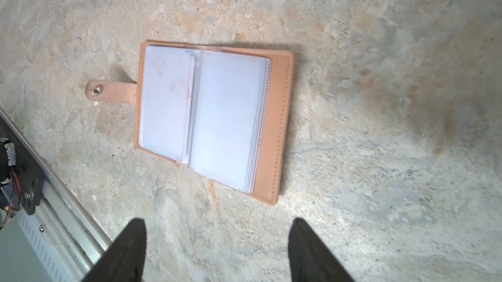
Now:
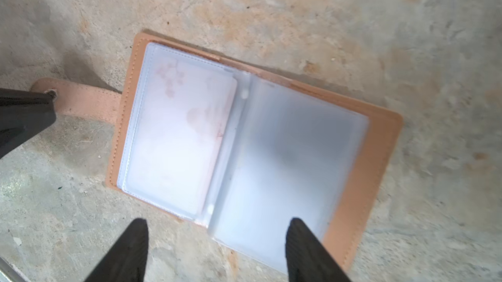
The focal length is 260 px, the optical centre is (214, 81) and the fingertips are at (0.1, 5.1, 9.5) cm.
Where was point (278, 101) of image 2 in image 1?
[216, 63]
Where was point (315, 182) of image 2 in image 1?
[245, 115]
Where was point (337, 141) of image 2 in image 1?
[253, 81]
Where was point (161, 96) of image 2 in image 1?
[155, 78]
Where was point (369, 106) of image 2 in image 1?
[271, 52]
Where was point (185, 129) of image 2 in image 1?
[170, 96]
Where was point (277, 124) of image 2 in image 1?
[218, 79]
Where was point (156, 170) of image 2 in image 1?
[159, 130]
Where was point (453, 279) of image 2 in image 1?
[371, 183]
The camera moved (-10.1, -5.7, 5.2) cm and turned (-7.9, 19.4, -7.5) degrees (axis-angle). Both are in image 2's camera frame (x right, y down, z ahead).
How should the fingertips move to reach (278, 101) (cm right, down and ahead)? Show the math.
Same point in image 1: (216, 63)
Lens distortion: small
Corrected for the turn = (216, 63) rotated by (7.9, -19.4, 7.5) degrees = (129, 18)
Disparity in x = 129 - 278 = -149 px
Pixels from centre = 129 - 214 = -85 px
Depth = (focal length * move right - pixels from centre * move ahead) / disparity = (260 * (-10.1) - (-85) * 5.2) / (-149) = (-2626 - (-442)) / (-149) = -2184 / (-149) = 14.7 cm
Right of the camera = (x - centre x) * depth / focal length = (278 - 214) * 14.7 / 260 = 3.6 cm
Down from the camera = (y - centre y) * depth / focal length = (101 - 81) * 14.7 / 260 = 1.1 cm
Offset = (right, down, depth) - fingertips = (3.6, 1.1, 14.7) - (0.1, 5.1, 9.5) = (3.5, -4.0, 5.2) cm
Would the fingertips close on that exact spot? no
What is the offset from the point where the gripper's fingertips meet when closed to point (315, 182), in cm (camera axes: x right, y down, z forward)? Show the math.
Same point in image 1: (245, 115)
Lens distortion: small
Corrected for the turn = (245, 115) rotated by (7.9, -19.4, 7.5) degrees = (154, 77)
Disparity in x = 154 - 315 = -161 px
Pixels from centre = 154 - 214 = -60 px
Depth = (focal length * move right - pixels from centre * move ahead) / disparity = (260 * (-10.1) - (-60) * 5.2) / (-161) = (-2626 - (-312)) / (-161) = -2314 / (-161) = 14.4 cm
Right of the camera: about 5.7 cm
Down from the camera: about 5.2 cm
Offset = (right, down, depth) - fingertips = (5.7, 5.2, 14.4) - (0.1, 5.1, 9.5) = (5.6, 0.1, 4.9) cm
Would the fingertips close on that exact spot? no
